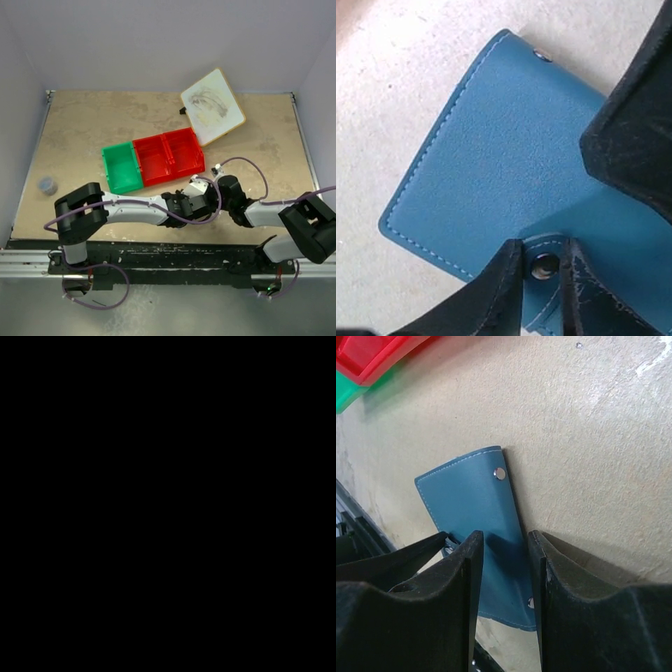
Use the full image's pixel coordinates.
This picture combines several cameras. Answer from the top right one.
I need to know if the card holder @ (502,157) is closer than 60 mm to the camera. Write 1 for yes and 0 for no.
0
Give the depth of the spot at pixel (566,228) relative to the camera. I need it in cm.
~15 cm.
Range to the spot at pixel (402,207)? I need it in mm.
~158 mm.
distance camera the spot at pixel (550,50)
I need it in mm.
~156 mm.
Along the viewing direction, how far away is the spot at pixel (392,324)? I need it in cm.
~20 cm.
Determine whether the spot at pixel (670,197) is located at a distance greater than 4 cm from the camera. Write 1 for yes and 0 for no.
1
